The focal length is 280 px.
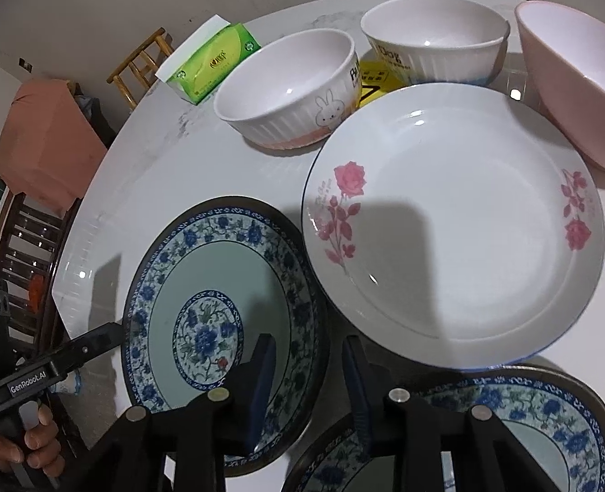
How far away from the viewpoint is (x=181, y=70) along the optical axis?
0.308 m

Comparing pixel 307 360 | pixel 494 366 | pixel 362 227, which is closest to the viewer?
pixel 494 366

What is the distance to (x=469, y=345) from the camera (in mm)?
102

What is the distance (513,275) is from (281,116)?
0.515 feet

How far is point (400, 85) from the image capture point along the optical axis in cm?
19.7

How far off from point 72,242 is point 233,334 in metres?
0.514

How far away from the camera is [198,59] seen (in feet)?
0.996

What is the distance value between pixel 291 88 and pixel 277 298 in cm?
18.4

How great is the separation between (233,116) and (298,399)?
7.79 inches

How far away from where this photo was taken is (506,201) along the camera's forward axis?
130 mm

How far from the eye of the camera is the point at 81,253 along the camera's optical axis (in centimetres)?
38.2

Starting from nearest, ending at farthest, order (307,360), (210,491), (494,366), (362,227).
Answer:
(210,491) → (494,366) → (307,360) → (362,227)

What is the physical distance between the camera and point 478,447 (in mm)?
47

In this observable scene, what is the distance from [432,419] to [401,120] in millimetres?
167

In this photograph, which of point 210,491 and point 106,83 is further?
point 106,83

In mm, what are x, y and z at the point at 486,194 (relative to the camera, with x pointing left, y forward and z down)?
(-109, 137, -33)

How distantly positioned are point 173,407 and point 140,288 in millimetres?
108

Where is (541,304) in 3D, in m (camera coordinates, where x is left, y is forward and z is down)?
(-0.115, 0.095, 0.025)

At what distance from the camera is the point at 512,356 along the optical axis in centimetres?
8.2

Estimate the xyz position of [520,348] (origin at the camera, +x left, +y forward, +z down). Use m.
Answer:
(-0.091, 0.083, 0.041)

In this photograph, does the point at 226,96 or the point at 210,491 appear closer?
the point at 210,491

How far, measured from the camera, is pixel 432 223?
0.481 feet

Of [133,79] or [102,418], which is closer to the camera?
[102,418]
